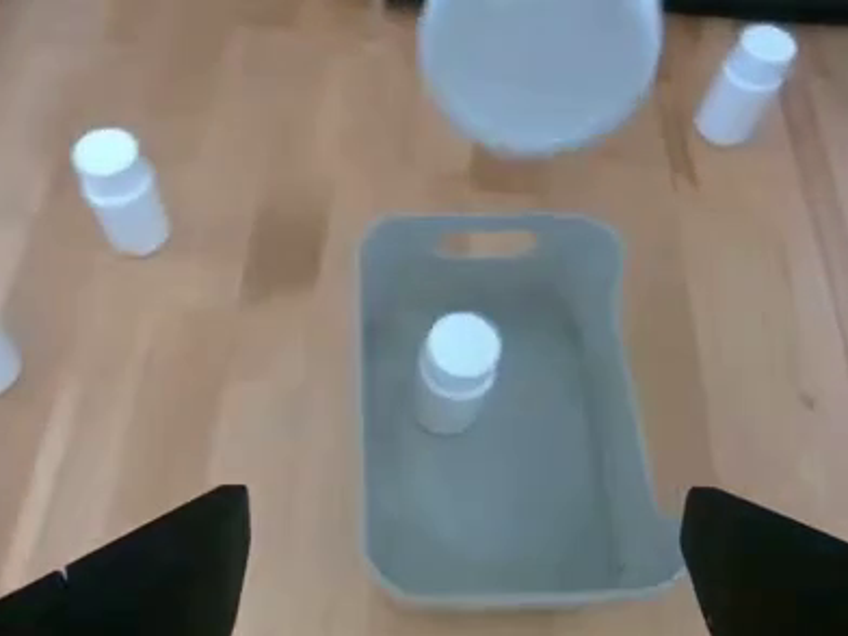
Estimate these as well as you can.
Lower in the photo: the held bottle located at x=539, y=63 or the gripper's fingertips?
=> the gripper's fingertips
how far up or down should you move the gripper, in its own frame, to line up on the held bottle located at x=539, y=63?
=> 6.9 centimetres up
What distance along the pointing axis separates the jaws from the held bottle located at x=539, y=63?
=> 4.3 centimetres
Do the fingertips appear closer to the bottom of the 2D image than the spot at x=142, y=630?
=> no
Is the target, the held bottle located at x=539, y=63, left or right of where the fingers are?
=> right
